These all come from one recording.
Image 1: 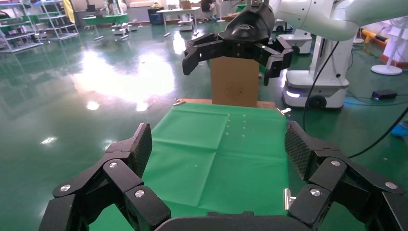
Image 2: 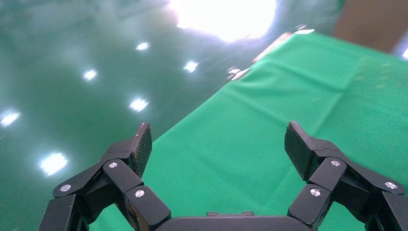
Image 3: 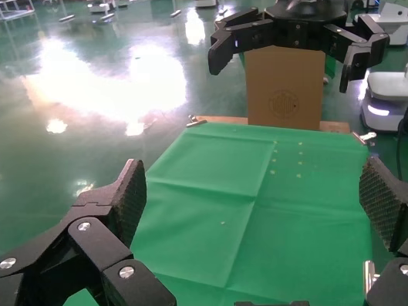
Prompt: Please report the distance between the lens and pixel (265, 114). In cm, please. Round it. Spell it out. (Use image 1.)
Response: one hundred five centimetres

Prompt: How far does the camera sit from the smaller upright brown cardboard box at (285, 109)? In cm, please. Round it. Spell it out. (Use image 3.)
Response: one hundred seventy-three centimetres

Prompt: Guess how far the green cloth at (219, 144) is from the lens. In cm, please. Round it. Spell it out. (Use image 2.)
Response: fifty-seven centimetres

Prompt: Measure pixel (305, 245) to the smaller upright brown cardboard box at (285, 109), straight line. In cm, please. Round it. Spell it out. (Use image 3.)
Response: one hundred fourteen centimetres

